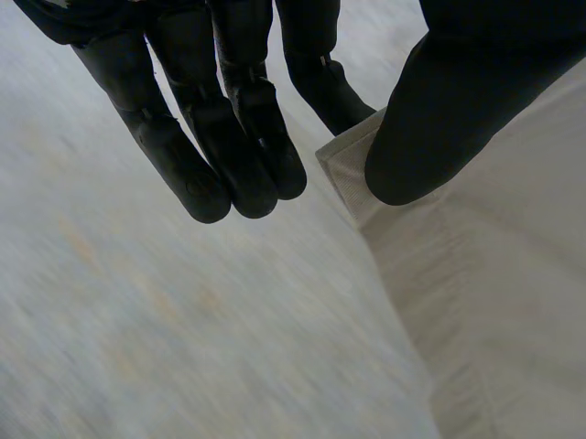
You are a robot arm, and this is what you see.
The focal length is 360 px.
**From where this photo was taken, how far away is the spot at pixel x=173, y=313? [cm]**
52.5 cm or so.

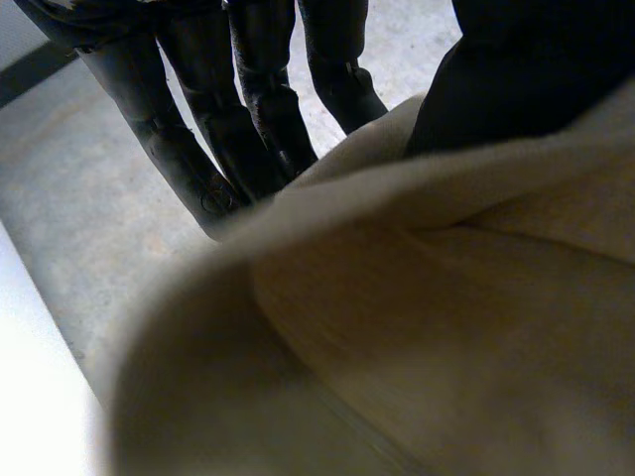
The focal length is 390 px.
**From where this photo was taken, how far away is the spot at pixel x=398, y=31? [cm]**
97.6 cm or so.

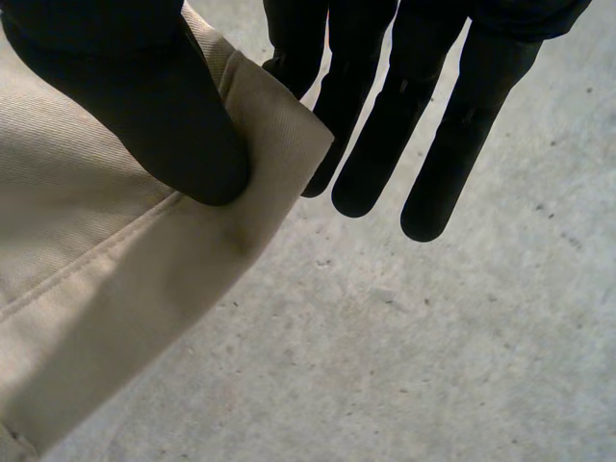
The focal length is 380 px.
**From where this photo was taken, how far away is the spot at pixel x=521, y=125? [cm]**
72.6 cm or so.

